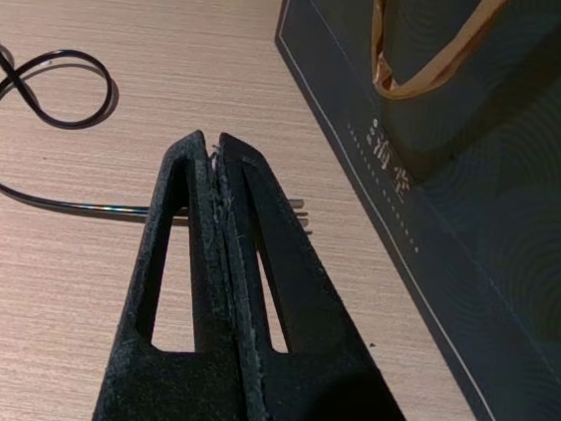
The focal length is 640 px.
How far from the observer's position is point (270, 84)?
1.370 feet

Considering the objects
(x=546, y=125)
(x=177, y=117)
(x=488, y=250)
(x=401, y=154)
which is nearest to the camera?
(x=546, y=125)

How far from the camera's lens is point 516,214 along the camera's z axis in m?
0.26

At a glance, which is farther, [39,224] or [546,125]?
[39,224]

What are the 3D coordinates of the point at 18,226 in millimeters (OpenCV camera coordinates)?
(-135, 9, 313)

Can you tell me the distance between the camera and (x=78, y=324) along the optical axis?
28.7 centimetres

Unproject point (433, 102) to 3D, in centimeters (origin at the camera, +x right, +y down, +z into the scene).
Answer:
(6.4, -4.6, 28.9)

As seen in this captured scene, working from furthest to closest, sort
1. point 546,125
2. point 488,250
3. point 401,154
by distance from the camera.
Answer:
point 401,154
point 488,250
point 546,125

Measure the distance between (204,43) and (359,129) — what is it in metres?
0.14

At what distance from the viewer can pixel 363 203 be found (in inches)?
14.34

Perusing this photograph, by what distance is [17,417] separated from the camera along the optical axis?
0.25 metres

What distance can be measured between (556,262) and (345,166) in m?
0.15

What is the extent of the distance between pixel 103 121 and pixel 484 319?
228 millimetres

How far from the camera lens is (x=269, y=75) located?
16.66 inches

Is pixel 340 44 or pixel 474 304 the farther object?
pixel 340 44

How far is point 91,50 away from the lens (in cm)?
41.1

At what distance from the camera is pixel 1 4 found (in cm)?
42.8

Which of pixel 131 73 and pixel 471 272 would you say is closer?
pixel 471 272

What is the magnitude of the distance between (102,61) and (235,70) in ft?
0.29

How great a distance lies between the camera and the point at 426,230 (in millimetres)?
314

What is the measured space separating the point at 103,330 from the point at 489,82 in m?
0.19

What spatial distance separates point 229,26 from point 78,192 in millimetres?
182

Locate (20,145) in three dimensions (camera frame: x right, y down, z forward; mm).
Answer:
(-149, -37, 348)
